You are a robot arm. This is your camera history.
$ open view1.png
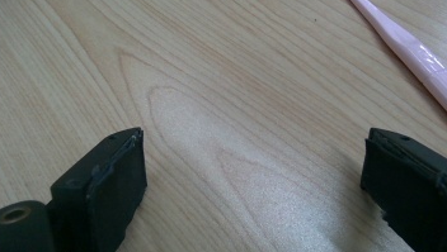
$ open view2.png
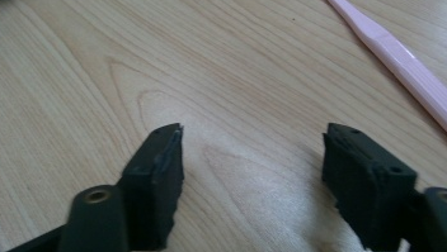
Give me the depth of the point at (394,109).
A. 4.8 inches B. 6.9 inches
A.

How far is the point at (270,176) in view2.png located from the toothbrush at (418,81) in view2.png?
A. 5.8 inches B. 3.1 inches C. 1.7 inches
B.

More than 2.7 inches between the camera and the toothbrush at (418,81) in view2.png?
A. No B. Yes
B.

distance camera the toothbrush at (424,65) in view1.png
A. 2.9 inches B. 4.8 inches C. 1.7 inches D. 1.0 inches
B.

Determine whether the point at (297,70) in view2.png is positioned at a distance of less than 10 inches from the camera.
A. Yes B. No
A.

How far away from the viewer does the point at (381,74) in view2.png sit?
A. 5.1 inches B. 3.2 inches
A.

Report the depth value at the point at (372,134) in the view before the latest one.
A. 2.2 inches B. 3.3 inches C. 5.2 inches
B.

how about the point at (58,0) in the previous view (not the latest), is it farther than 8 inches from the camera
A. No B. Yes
A.

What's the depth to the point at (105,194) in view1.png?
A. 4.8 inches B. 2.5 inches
B.

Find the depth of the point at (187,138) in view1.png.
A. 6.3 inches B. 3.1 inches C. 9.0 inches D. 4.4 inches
D.

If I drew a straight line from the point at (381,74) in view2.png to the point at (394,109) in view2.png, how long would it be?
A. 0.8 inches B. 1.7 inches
A.

